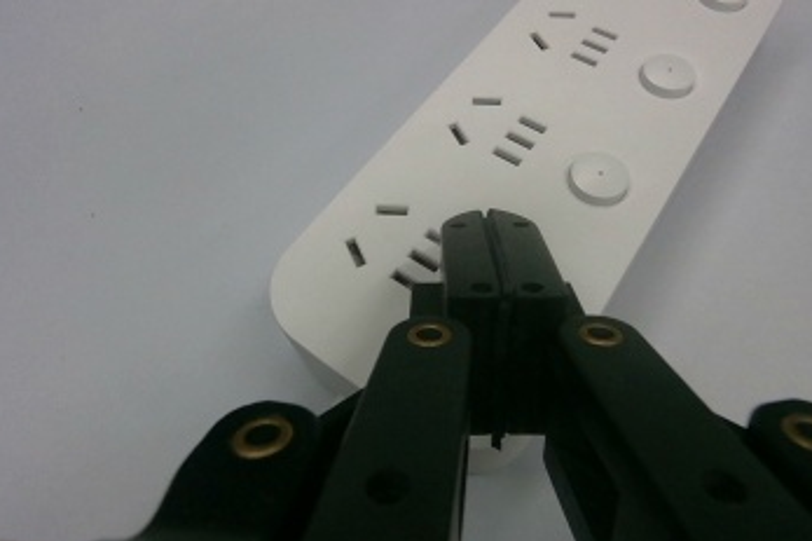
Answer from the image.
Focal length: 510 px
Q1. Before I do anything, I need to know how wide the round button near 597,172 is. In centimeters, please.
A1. 1.4 cm.

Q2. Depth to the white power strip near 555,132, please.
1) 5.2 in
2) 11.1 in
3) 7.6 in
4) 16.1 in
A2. 1)

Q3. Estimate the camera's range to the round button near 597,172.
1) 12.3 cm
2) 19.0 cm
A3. 1)

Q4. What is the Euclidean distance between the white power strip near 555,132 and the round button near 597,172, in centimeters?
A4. 1.7 cm.

